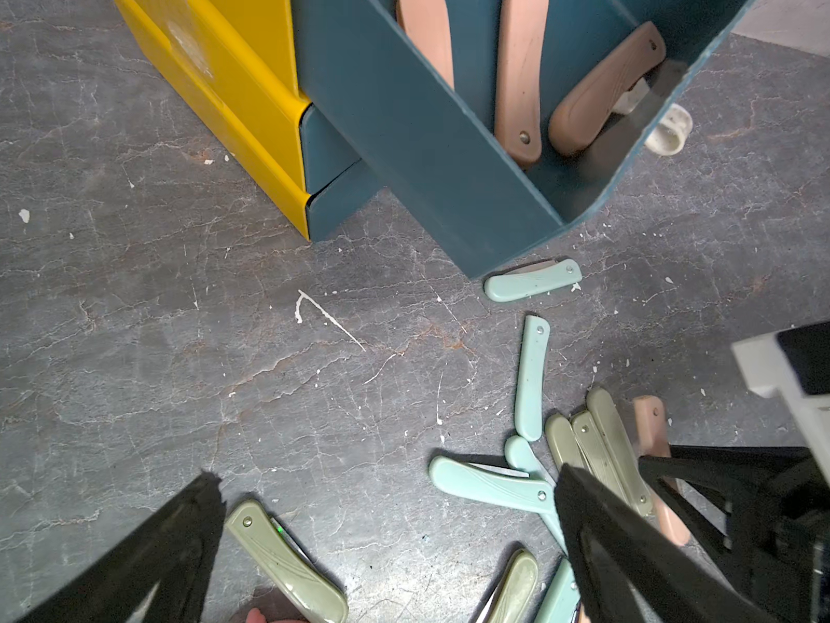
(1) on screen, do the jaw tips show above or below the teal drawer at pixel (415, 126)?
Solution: The jaw tips appear below the teal drawer at pixel (415, 126) in the picture.
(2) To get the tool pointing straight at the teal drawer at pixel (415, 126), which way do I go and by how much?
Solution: I'd say 0.3in to the right and 3.3in up.
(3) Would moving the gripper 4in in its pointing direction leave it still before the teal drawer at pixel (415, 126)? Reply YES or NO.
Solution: NO.
